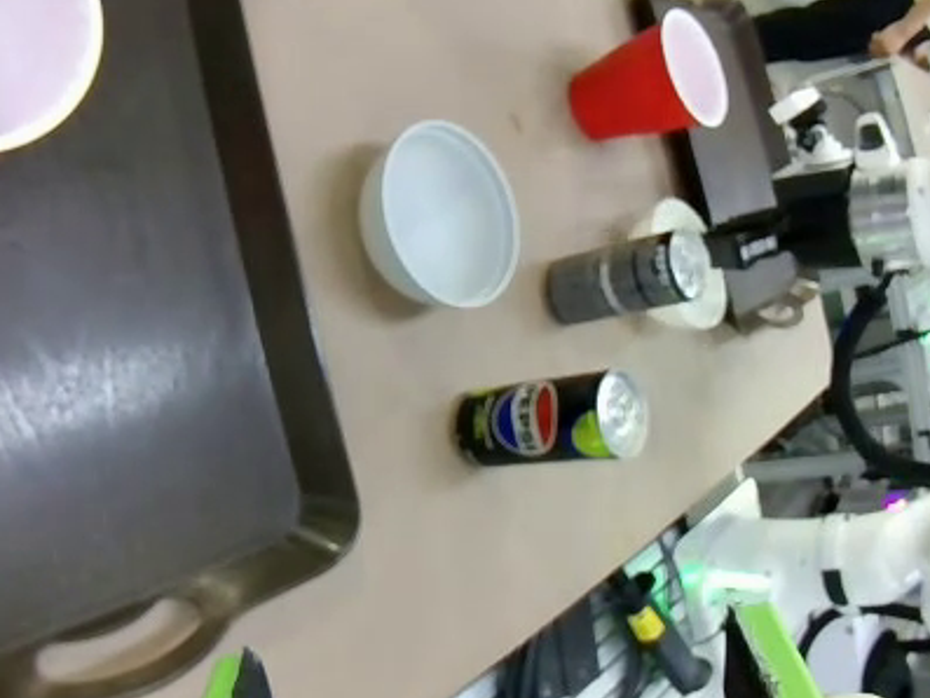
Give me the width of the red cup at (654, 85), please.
8.1 centimeters.
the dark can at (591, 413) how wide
4.7 centimeters.
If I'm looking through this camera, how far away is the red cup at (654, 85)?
63.0 centimeters.
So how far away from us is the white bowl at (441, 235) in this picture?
55.1 centimeters.
